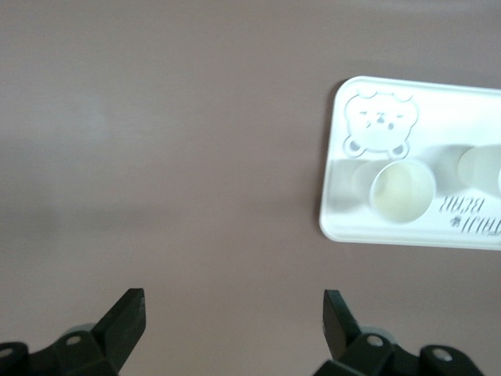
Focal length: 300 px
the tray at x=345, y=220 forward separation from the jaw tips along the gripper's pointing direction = 10.5 inches
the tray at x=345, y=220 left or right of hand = right
